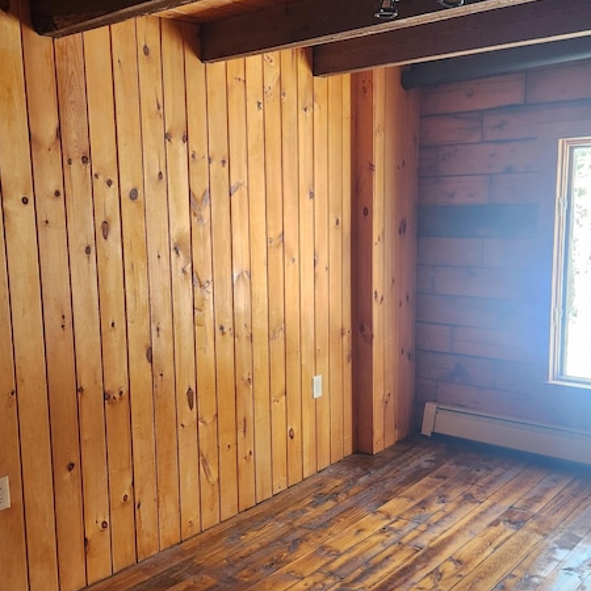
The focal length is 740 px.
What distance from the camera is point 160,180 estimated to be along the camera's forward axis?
3.11 meters

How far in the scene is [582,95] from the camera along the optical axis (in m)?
3.95

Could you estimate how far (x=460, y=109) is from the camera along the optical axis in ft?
14.4

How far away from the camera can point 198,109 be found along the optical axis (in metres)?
3.27

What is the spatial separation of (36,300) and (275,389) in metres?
1.47

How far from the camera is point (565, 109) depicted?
4.02 meters

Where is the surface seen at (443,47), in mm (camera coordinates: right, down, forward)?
(617, -1034, 3188)

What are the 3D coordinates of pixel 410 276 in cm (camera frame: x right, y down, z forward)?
(71, -12, 464)

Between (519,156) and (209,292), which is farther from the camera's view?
(519,156)

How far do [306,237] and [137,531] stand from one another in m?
1.71

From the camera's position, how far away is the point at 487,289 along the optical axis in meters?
4.42

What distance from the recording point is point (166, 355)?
10.4 feet

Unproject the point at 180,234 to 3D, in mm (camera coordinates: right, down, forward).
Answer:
(-496, -262, 3204)

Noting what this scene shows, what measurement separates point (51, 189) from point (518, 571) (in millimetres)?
2354

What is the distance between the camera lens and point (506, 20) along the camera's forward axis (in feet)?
9.88

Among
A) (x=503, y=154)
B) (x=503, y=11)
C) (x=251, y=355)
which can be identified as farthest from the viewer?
(x=503, y=154)

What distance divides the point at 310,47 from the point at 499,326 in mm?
1902

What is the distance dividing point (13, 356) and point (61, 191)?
24.9 inches

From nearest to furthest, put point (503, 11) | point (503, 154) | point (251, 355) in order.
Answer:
point (503, 11) < point (251, 355) < point (503, 154)

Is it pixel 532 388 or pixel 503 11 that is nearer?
pixel 503 11

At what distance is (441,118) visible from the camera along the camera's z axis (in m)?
4.49

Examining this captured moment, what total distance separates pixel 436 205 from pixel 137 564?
2711mm
